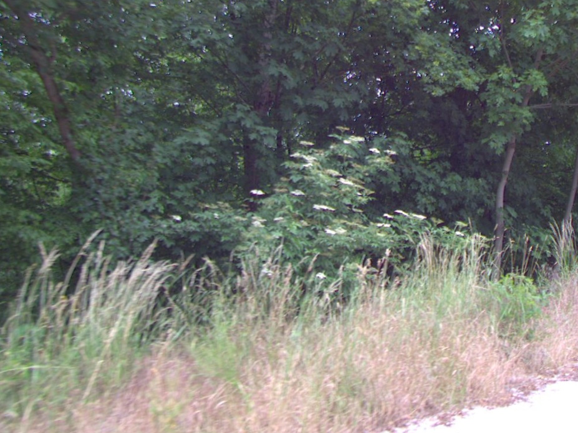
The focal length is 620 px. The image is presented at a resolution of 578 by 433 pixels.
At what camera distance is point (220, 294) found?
995 centimetres

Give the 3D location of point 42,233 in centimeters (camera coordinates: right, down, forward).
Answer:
(-291, 19, 757)

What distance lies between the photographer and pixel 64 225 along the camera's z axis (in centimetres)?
2157

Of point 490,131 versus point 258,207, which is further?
point 490,131

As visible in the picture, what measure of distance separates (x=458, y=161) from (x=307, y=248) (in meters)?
5.92

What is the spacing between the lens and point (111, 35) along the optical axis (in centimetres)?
545

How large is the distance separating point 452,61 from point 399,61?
0.90 metres

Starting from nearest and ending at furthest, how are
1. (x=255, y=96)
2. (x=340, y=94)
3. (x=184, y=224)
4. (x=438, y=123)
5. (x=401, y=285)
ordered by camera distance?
1. (x=401, y=285)
2. (x=184, y=224)
3. (x=340, y=94)
4. (x=255, y=96)
5. (x=438, y=123)

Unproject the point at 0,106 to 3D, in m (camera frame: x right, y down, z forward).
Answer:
(-3.37, -1.25, 7.44)

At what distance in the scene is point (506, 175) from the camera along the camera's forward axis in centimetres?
1093

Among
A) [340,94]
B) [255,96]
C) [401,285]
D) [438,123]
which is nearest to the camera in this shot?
[401,285]

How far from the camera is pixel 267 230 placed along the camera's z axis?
722 centimetres

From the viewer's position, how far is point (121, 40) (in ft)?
18.1

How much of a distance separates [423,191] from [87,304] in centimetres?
648

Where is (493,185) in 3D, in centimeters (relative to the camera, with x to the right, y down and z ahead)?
(388, -56, 1149)

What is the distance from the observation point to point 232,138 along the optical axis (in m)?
10.8

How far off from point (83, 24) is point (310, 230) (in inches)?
142

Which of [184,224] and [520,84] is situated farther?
[520,84]

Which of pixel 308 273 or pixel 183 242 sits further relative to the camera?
pixel 183 242

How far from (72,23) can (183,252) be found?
15.8 feet

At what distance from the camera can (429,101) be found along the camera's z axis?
1114cm

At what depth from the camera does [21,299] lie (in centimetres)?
850

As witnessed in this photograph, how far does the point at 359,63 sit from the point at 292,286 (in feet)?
13.0
